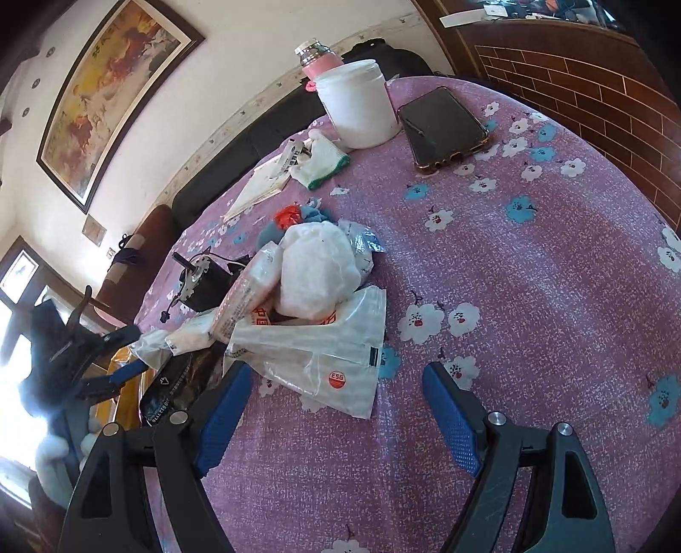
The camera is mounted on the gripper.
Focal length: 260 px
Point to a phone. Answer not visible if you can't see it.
(443, 128)
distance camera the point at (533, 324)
Around 9.8 centimetres.
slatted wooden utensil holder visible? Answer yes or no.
No.
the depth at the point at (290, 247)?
Around 16.1 centimetres.
